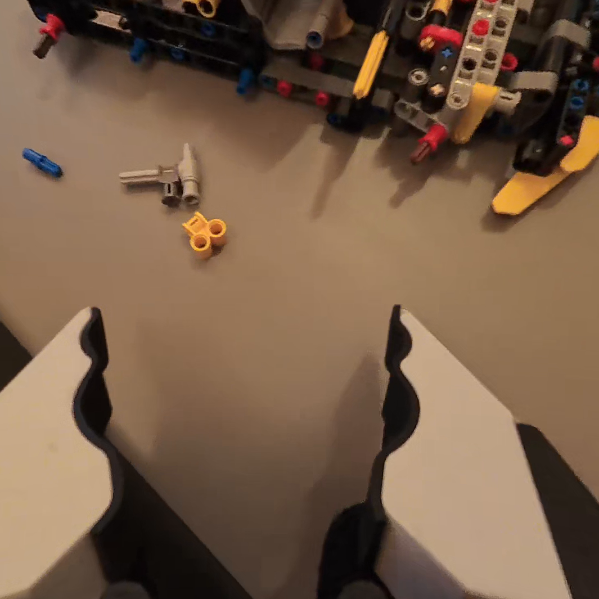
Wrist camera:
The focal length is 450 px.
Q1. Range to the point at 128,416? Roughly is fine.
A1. 6 in

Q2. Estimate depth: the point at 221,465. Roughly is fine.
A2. 6 in

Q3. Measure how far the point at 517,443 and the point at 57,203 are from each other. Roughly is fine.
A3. 7 in

